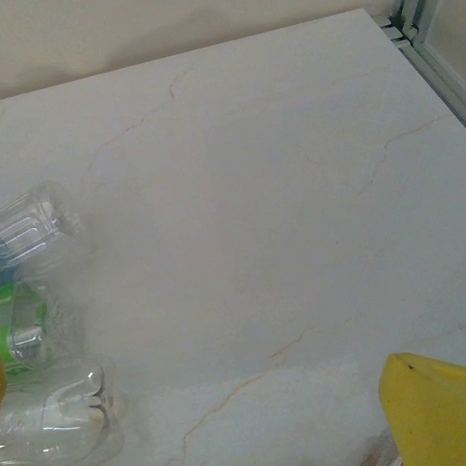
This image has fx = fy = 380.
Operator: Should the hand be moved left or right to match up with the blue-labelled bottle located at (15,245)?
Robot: left
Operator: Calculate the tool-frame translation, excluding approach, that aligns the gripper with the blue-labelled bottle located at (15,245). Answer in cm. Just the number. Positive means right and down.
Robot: [-12, 6]
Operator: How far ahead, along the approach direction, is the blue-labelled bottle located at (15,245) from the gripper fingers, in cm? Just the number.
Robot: 16
